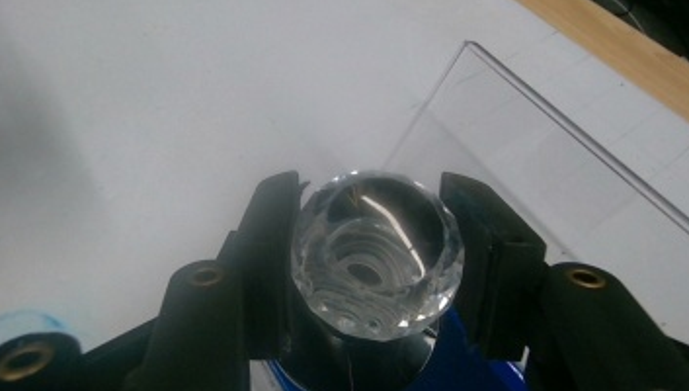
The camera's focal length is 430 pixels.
Query: I'd like to know which is nearer the camera: the spot at <629, 71> or the spot at <647, 149>.
Result: The spot at <647, 149>.
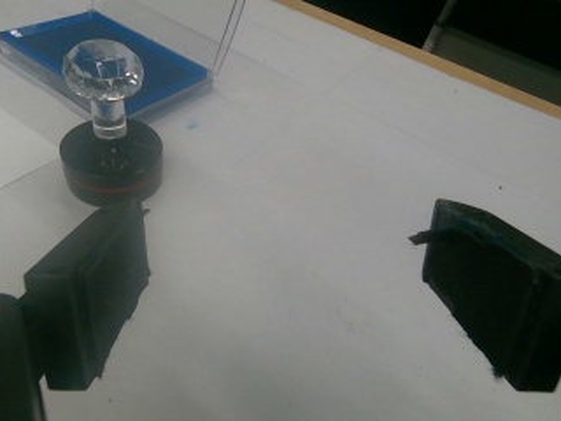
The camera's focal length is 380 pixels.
Query: I'd like to know which is nearer the camera: the spot at <265, 58> or the spot at <309, 402>.
Result: The spot at <309, 402>.
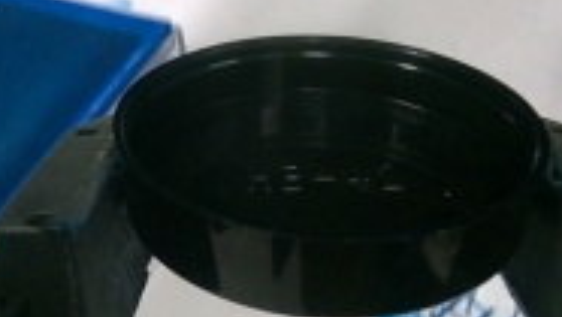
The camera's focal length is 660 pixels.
Query: I'd like to know which is nearer the camera: the spot at <312, 122> or the spot at <74, 101>.
Result: The spot at <312, 122>.
